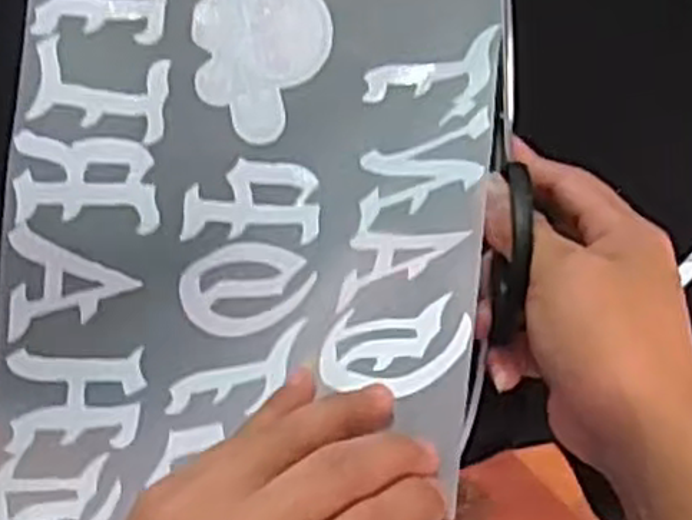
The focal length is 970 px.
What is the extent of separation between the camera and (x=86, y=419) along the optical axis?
414 millimetres

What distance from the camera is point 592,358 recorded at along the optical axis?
1.161ft

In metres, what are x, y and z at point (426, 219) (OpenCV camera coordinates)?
(0.033, -0.016, 0.412)

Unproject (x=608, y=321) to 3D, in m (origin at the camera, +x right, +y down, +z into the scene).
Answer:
(0.093, 0.023, 0.354)

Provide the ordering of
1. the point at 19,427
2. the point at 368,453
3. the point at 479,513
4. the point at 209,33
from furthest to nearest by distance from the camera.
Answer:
the point at 479,513 > the point at 209,33 > the point at 19,427 > the point at 368,453

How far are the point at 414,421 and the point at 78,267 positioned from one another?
0.592 ft

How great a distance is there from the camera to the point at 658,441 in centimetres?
34.7

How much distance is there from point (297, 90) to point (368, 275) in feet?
0.363

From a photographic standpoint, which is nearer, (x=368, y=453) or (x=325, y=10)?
(x=368, y=453)

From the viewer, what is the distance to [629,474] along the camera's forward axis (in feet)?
1.182

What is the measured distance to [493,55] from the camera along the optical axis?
461mm

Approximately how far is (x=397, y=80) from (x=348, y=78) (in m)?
0.023

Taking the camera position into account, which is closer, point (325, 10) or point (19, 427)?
point (19, 427)

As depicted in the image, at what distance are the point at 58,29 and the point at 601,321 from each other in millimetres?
275

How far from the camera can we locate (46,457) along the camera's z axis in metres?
0.407

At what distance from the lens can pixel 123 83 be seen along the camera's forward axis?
17.83 inches

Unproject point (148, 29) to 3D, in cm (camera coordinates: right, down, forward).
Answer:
(-9.2, -10.6, 46.0)

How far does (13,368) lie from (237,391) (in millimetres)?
104

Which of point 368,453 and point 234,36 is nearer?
point 368,453

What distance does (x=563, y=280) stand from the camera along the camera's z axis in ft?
1.190

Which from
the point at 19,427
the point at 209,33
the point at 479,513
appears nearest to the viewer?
the point at 19,427

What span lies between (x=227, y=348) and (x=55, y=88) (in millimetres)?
144

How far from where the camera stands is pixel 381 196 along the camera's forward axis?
1.430 ft
